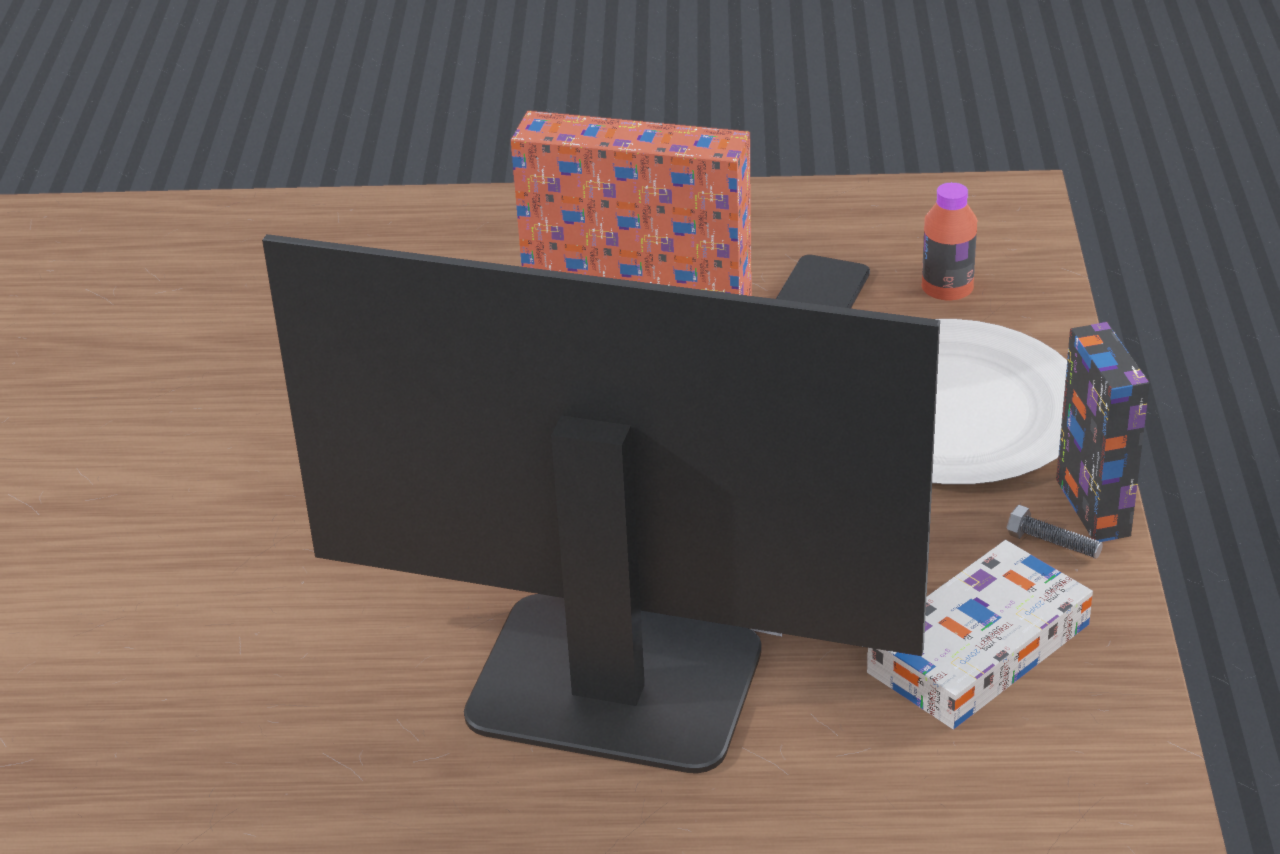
[request] How far away does the bottle near (949, 245) sit from the point where this was shot?
[reply] approximately 228 cm
[request] Kindly provide the distance between the bottle near (949, 245) and the monitor near (613, 477).
[reply] approximately 68 cm
[request] Give me the difference in range between the bolt near (1050, 533) and the monitor near (613, 477), the first being farther.
[reply] approximately 28 cm
[request] I'm trying to figure out if point (659, 62) or point (1015, 422) is closer to the camera. Which?
[reply] point (1015, 422)
[request] In terms of depth, which comes first from the camera: point (811, 495) or point (955, 159)?
[reply] point (811, 495)
[request] From the camera's point of view, which is nearer: point (936, 507) or point (462, 416)?
[reply] point (462, 416)
